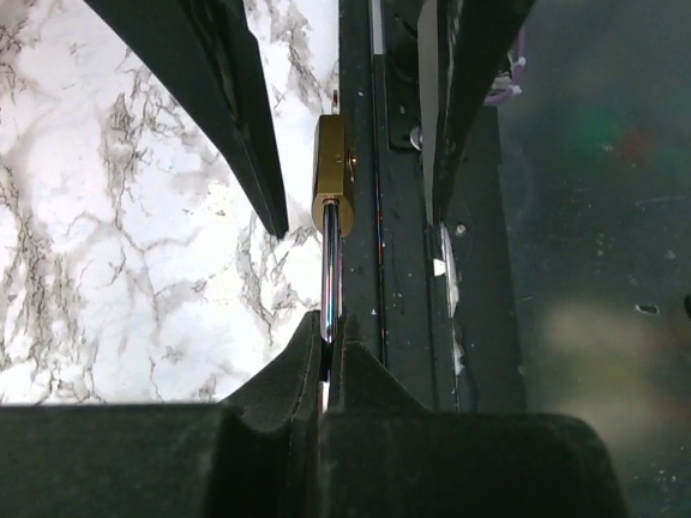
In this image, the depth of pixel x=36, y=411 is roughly 35 mm.
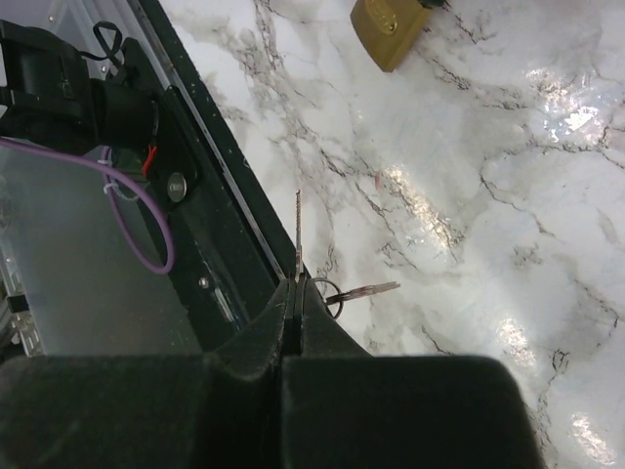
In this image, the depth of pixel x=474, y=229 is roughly 238 mm.
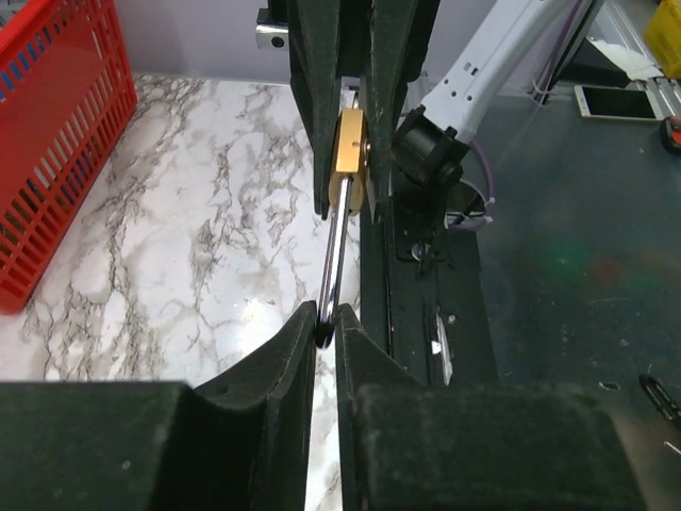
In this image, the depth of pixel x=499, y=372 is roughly 486 mm.
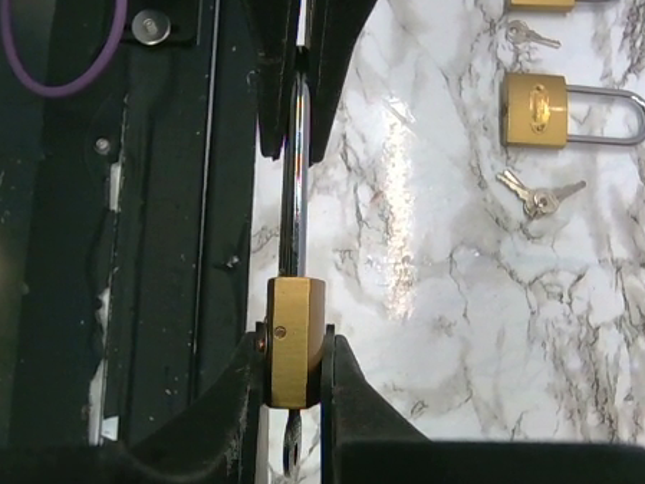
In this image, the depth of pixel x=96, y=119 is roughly 431 mm.
